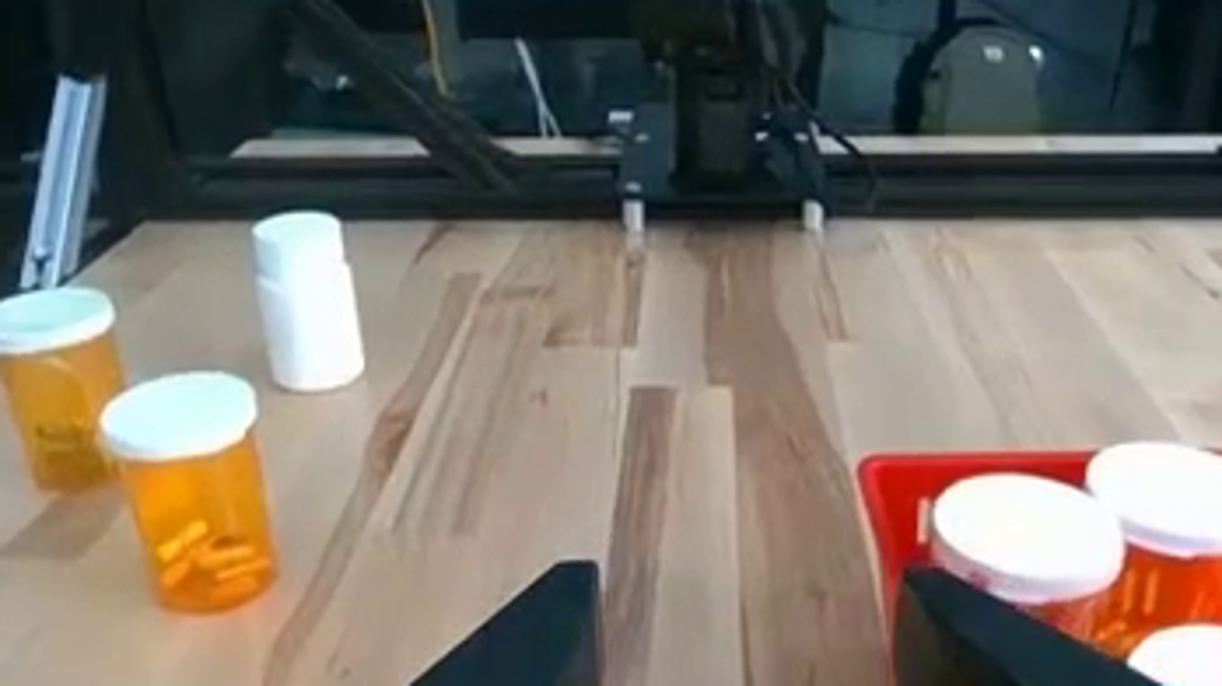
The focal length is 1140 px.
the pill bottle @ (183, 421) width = 3.8 cm
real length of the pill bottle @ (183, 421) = 7.6 cm
